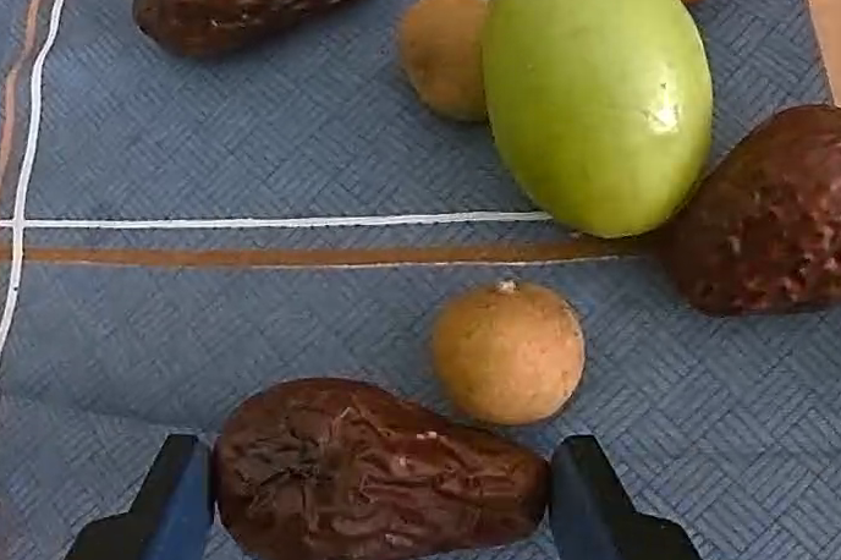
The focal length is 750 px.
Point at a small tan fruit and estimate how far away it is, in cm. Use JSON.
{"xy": [510, 355], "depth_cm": 11.6}
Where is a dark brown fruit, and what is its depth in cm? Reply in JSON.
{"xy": [802, 217], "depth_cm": 10.2}
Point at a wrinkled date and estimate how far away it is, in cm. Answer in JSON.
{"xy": [333, 476], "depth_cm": 10.8}
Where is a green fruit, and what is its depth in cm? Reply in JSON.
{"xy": [598, 72], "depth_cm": 10.8}
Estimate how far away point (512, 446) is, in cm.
11.5
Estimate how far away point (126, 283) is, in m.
0.16
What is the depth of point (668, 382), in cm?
12.6
